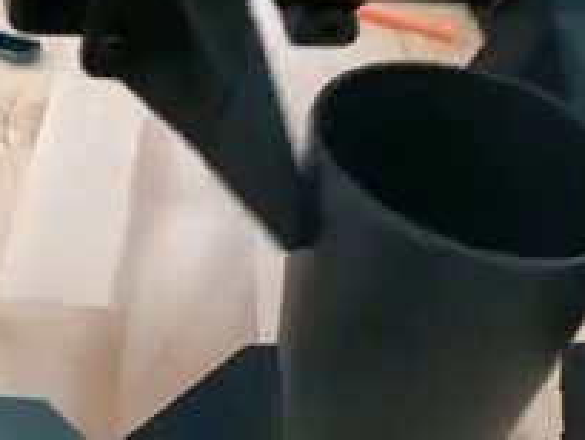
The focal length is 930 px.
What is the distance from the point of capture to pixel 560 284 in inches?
7.49

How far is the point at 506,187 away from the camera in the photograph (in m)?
0.247

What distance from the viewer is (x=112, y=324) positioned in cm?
33.2

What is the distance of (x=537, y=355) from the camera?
0.681 feet

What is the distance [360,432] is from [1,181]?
0.222m

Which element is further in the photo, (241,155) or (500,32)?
(500,32)

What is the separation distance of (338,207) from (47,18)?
100 millimetres

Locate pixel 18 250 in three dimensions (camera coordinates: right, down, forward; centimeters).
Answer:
(-10.3, 1.1, 35.4)

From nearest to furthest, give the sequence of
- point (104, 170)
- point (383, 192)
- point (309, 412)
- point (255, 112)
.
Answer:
point (255, 112)
point (309, 412)
point (383, 192)
point (104, 170)

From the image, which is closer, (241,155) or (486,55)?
(241,155)

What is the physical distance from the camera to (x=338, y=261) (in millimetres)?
200

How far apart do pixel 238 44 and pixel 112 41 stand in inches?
1.58

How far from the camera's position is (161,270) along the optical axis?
35.8cm

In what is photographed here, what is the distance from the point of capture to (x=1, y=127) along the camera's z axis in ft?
1.362

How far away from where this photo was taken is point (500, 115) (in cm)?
24.0

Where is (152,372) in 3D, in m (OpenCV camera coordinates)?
(-0.047, 0.052, 0.316)

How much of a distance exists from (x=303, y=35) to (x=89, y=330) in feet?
0.420

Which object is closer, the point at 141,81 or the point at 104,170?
the point at 141,81

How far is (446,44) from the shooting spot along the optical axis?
57.1 centimetres

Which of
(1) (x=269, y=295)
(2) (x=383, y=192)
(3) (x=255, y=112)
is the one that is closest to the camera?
(3) (x=255, y=112)

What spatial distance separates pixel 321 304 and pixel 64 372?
133mm

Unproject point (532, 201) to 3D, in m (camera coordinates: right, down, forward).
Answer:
(0.064, -0.005, 0.243)
